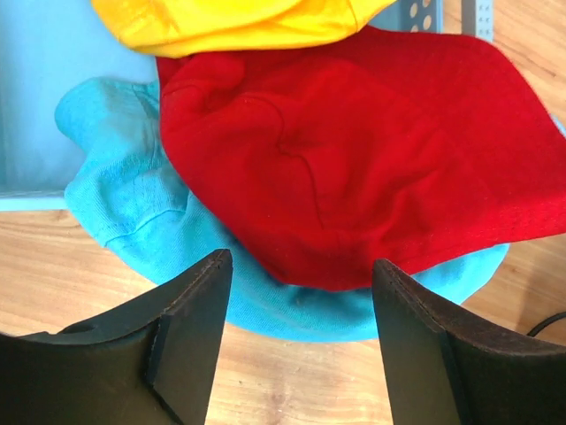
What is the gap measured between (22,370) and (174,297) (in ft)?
0.174

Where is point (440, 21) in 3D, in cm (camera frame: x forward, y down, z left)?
(23.3, -11.9, -9.9)

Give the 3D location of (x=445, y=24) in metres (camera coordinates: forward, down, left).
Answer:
(0.291, -0.147, -0.127)

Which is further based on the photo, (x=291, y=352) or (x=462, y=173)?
(x=291, y=352)

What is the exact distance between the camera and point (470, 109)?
7.20 inches

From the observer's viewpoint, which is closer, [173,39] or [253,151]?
[253,151]

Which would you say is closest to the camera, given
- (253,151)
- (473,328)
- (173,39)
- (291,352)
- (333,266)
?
(473,328)

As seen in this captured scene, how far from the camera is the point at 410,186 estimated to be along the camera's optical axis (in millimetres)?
163

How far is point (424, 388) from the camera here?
8.2 cm

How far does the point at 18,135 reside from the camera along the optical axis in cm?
24.6

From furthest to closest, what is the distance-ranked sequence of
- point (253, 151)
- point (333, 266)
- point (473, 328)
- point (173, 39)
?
point (173, 39) > point (253, 151) > point (333, 266) > point (473, 328)

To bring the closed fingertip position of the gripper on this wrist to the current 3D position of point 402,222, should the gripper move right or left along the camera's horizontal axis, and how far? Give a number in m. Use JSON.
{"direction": "right", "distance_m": 0.042}

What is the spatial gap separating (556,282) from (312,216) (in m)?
0.283

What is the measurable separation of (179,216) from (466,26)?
18.9 centimetres

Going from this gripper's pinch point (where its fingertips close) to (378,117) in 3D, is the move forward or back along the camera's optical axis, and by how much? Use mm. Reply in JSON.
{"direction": "forward", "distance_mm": 36}

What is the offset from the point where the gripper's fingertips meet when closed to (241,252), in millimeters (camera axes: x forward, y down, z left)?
(7, -4, 24)

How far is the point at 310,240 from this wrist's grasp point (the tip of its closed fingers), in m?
0.010

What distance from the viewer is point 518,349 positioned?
6.1 centimetres

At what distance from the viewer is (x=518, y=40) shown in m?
0.300

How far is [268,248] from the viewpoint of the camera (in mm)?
150

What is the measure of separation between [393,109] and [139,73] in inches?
6.57

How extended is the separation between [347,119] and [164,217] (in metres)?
0.097

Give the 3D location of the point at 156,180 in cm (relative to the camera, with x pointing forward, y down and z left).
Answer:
(17.3, -1.4, 5.6)

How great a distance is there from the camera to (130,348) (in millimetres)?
64

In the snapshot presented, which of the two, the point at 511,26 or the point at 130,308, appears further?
the point at 511,26

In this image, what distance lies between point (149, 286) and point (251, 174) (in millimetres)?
144

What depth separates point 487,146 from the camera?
0.172m
